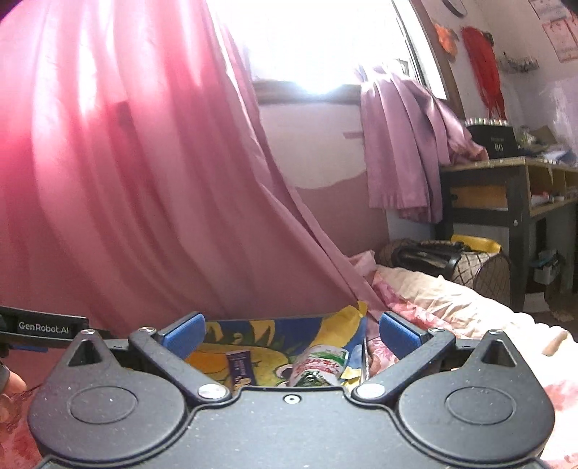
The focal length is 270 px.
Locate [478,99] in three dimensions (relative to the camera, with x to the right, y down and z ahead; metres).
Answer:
(0.890, -0.712, 0.905)

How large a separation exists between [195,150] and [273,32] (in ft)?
1.74

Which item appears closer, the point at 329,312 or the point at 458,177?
the point at 329,312

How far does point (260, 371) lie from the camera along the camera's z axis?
0.40 meters

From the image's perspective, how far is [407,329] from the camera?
0.10 meters

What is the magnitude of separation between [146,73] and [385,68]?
28.10 inches

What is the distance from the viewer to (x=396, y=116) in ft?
2.21

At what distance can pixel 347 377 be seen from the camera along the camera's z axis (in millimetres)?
329

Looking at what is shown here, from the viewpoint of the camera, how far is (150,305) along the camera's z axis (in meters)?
0.52

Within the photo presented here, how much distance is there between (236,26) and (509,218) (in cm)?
93.1

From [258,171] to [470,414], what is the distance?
48.8cm

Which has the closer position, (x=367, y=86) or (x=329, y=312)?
(x=329, y=312)

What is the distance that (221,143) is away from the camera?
533mm

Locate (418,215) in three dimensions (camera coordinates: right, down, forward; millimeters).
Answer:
(394, -104, 773)

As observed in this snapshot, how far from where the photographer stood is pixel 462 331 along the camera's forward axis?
0.32m

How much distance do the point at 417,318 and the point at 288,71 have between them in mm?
742

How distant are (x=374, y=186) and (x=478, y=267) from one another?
0.40 meters

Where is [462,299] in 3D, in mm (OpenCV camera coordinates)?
(272, 81, 362)

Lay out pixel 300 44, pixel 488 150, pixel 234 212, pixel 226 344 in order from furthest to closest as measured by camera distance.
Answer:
pixel 300 44 → pixel 488 150 → pixel 234 212 → pixel 226 344

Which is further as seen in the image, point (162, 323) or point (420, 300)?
point (162, 323)

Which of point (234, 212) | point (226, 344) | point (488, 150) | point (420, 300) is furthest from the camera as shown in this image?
point (488, 150)

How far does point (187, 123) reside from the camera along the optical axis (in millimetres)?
497

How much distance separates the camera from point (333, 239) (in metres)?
0.74
